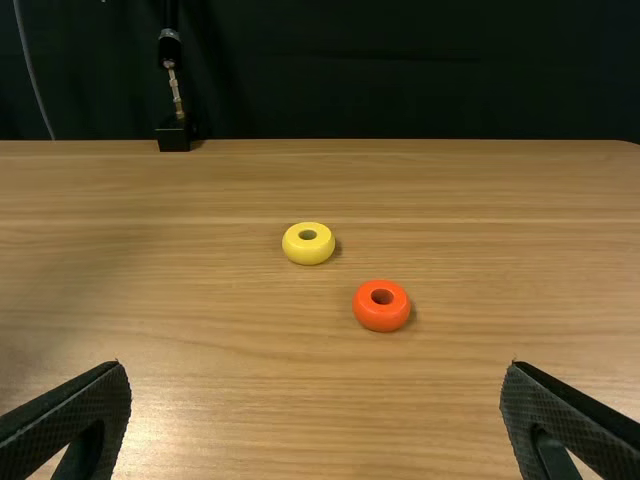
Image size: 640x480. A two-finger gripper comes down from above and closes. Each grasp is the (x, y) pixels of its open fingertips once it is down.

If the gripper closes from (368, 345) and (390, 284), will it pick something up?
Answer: Yes

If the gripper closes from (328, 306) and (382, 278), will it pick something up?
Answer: No

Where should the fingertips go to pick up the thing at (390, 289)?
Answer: [[339, 306], [422, 319]]

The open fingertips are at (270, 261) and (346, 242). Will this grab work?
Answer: Yes

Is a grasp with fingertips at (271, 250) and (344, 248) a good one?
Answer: Yes

